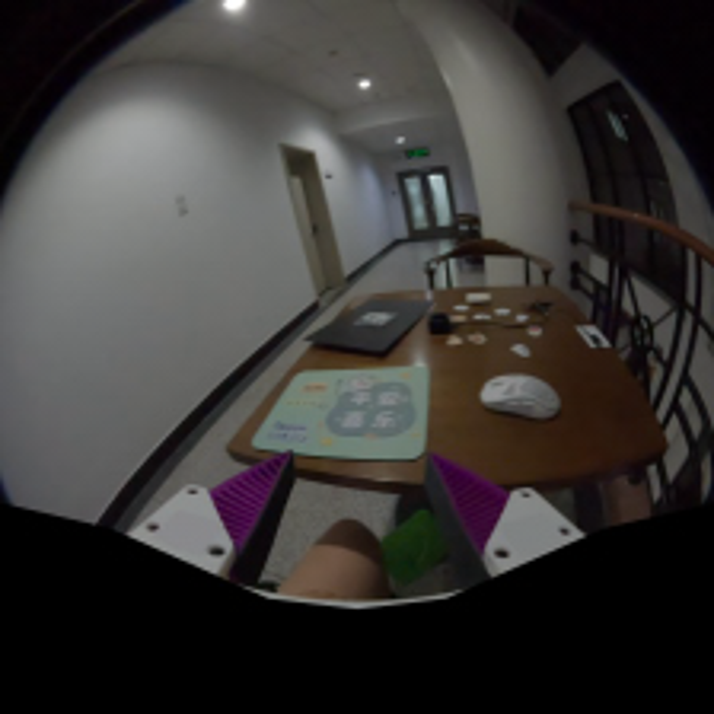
Next: the door at pixel x=425, y=202 or the chair at pixel x=479, y=250, which is closer to the camera?
1. the door
2. the chair

2

Is the round wooden table at pixel x=479, y=447 nearer the camera than the spot at x=412, y=387, or is it the reverse?
1. the spot at x=412, y=387
2. the round wooden table at pixel x=479, y=447

2

The white mouse at pixel x=517, y=393 — depth?
1. 1.08 m
2. 0.60 m
3. 0.33 m

3

Camera-to-spot at x=247, y=234 range?
1. 9.93 m
2. 2.17 m
3. 21.23 m
4. 4.64 m

2

is the spot at x=349, y=291 closer than 7 m to the camera
1. Yes
2. No

1

Hey, which is nearer the camera, the spot at x=262, y=154 or the spot at x=320, y=135?
1. the spot at x=320, y=135
2. the spot at x=262, y=154

2

